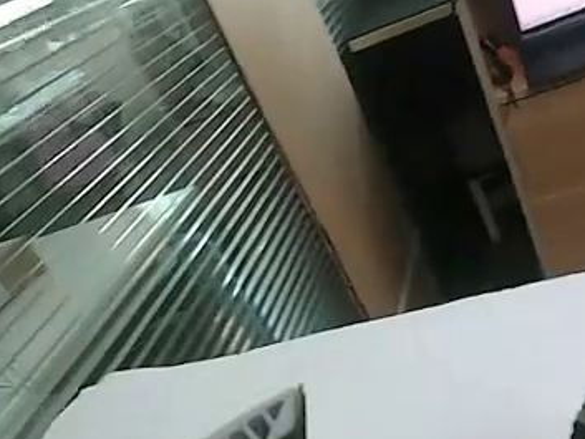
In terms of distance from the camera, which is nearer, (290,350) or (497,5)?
(290,350)

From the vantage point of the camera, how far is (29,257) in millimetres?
721

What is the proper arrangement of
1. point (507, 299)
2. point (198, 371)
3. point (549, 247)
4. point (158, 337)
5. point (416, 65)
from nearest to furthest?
1. point (507, 299)
2. point (198, 371)
3. point (158, 337)
4. point (549, 247)
5. point (416, 65)

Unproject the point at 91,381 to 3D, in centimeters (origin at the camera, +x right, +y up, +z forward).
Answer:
(-19.7, -16.0, 74.9)

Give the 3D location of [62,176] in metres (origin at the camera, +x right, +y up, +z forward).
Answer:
(-0.234, 0.043, 0.786)

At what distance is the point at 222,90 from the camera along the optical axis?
3.616 feet

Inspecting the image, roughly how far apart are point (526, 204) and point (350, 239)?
0.302 metres

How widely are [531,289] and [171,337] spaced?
469 mm

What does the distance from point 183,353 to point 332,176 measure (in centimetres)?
51.0

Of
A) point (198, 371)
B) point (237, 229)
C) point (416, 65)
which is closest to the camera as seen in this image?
point (198, 371)

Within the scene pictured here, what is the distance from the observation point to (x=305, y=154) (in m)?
1.221

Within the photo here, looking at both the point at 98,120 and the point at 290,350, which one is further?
the point at 98,120

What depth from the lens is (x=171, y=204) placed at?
93.0 cm

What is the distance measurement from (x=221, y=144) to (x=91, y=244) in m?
0.313

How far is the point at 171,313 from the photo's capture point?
2.886ft

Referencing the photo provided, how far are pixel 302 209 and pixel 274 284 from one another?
0.169 metres

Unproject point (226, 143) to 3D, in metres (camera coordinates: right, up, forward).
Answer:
(-0.093, 0.107, 1.069)

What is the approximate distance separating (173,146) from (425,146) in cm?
100.1

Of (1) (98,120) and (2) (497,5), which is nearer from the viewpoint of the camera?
(1) (98,120)

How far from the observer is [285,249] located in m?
1.134

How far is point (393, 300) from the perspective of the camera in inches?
54.26

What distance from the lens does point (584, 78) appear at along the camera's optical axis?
1.126 metres

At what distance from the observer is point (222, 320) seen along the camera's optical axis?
96.1cm
